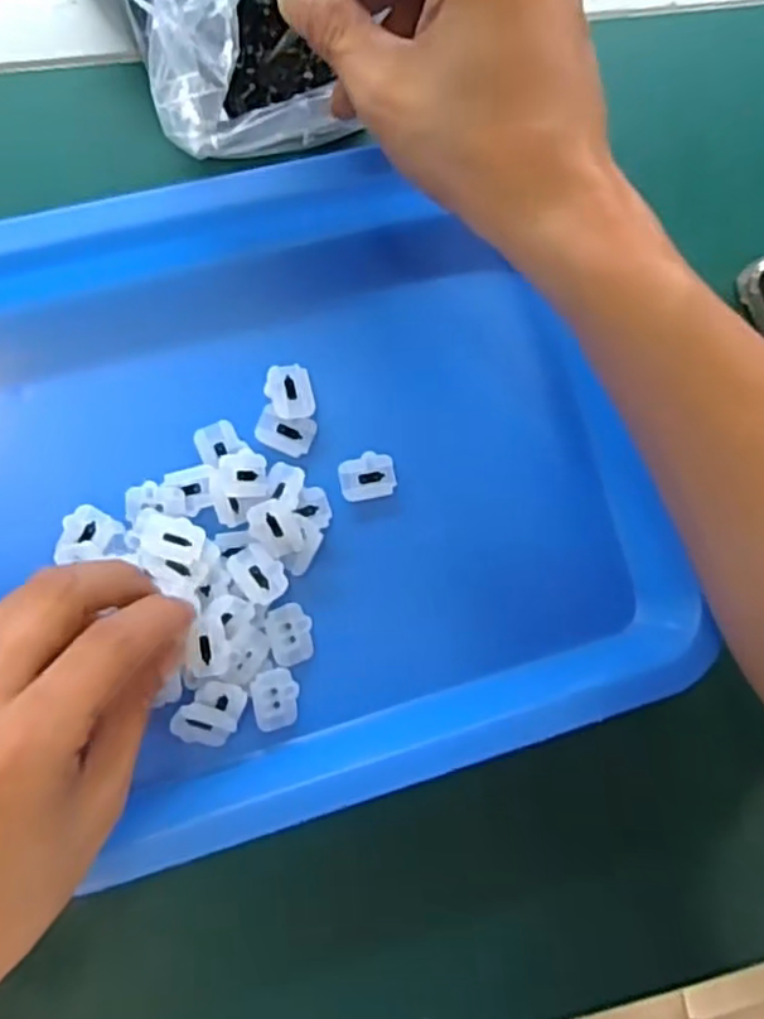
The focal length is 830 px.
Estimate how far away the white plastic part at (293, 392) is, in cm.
31.6
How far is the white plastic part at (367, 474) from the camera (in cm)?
31.8
